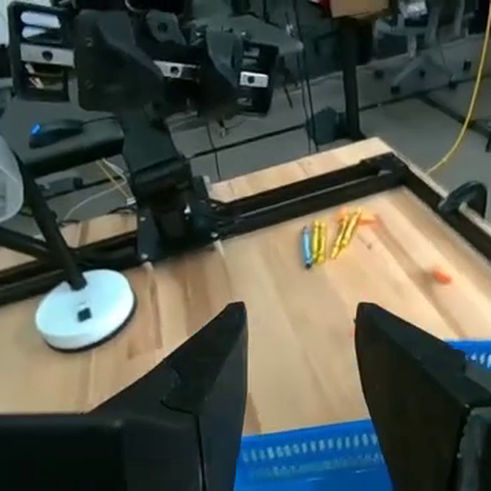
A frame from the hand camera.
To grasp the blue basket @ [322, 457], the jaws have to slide right.
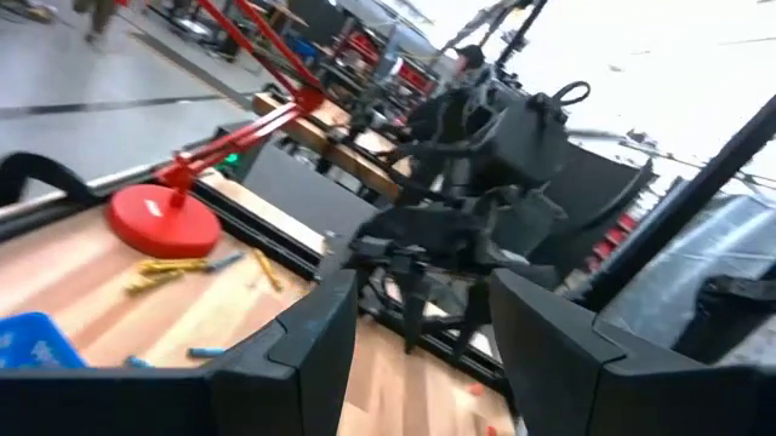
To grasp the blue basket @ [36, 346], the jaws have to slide left.
